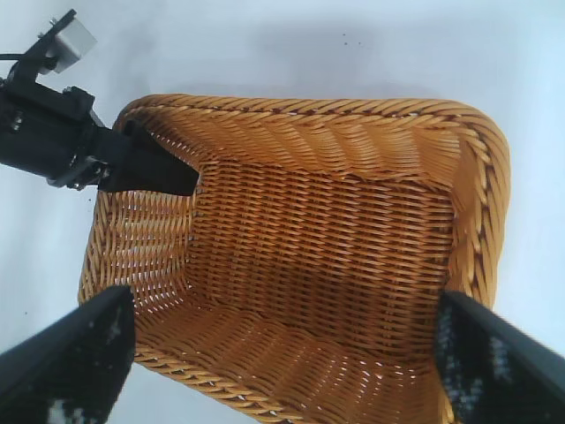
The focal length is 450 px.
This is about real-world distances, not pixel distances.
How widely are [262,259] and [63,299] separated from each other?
0.247 meters

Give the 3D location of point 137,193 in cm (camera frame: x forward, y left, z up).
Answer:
(36.0, 11.1, 0.8)

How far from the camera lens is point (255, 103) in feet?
0.943

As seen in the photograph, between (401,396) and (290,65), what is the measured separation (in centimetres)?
25.5

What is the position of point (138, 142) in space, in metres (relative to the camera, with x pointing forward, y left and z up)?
(0.302, 0.092, 0.041)

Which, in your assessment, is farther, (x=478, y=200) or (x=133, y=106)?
(x=133, y=106)

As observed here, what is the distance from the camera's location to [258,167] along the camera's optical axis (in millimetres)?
369

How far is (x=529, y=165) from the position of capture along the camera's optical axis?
0.279m

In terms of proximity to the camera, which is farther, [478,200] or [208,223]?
[208,223]

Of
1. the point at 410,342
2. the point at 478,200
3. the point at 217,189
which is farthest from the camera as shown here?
the point at 217,189

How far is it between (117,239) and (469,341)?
0.987 ft

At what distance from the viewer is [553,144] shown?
27.4 centimetres

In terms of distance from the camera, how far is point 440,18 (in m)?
0.312

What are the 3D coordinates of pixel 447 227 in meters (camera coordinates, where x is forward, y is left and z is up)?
(0.292, -0.111, -0.015)

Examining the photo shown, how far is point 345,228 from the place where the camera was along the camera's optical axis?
0.326 meters

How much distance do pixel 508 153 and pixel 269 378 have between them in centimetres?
18.9

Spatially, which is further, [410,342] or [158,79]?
[158,79]

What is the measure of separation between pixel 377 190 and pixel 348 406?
0.142 meters

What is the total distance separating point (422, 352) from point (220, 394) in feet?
0.429

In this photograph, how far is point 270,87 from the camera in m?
0.374

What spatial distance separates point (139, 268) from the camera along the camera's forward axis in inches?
14.51

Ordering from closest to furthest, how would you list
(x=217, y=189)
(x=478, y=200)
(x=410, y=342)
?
1. (x=478, y=200)
2. (x=410, y=342)
3. (x=217, y=189)

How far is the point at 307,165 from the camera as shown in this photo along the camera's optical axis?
0.338 meters
